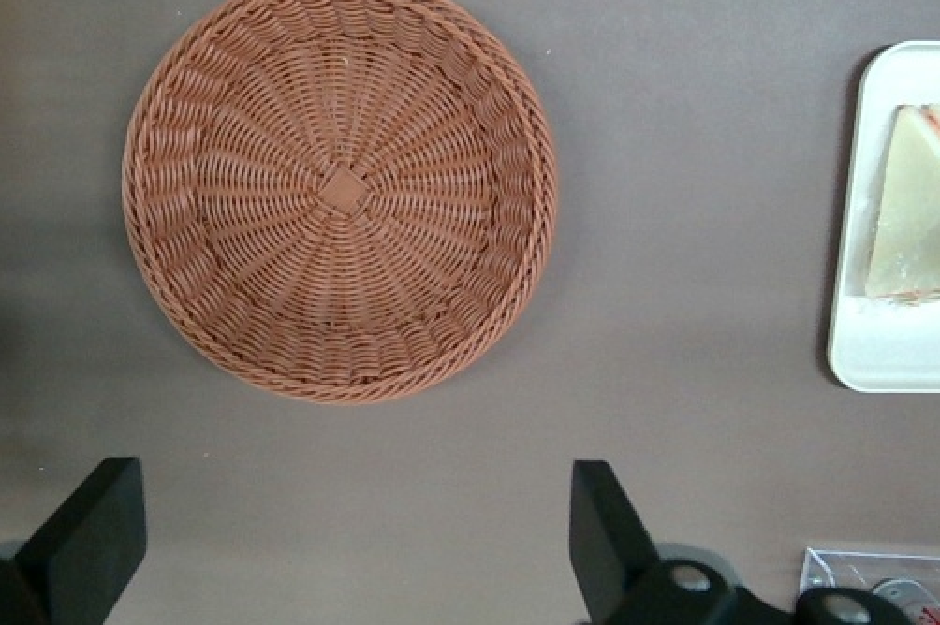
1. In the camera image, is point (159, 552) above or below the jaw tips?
below
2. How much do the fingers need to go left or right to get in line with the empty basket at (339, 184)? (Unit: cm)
left: 4.2 cm
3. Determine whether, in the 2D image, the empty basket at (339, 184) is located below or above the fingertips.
above
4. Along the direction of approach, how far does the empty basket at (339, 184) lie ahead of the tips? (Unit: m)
0.378 m
